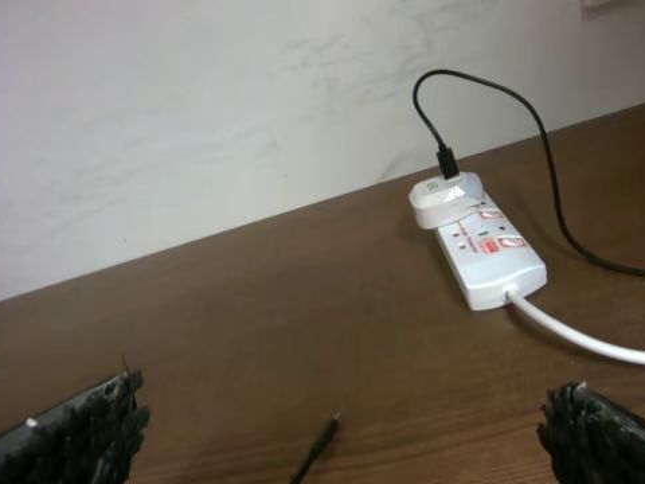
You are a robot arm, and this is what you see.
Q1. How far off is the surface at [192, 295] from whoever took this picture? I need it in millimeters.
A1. approx. 535 millimeters

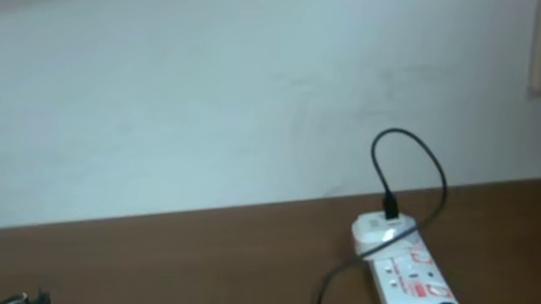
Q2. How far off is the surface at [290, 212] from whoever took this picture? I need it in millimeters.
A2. approx. 652 millimeters

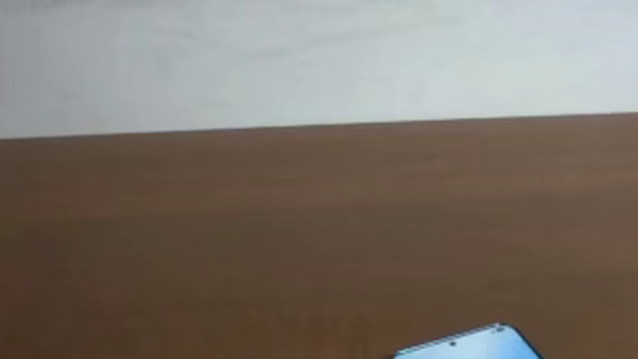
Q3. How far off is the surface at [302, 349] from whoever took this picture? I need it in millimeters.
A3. approx. 370 millimeters

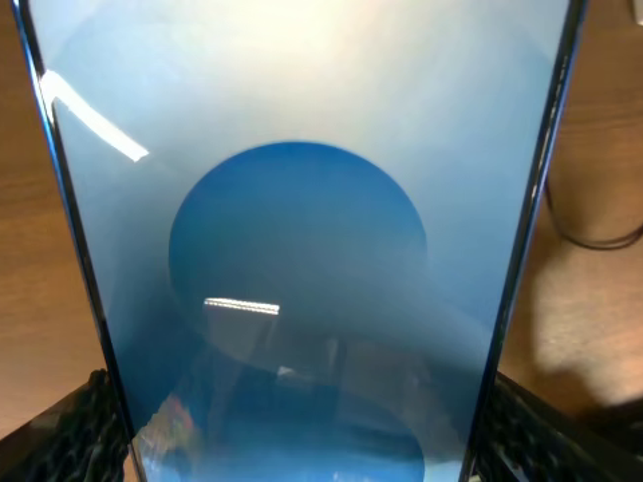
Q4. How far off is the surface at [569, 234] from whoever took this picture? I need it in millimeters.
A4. approx. 481 millimeters

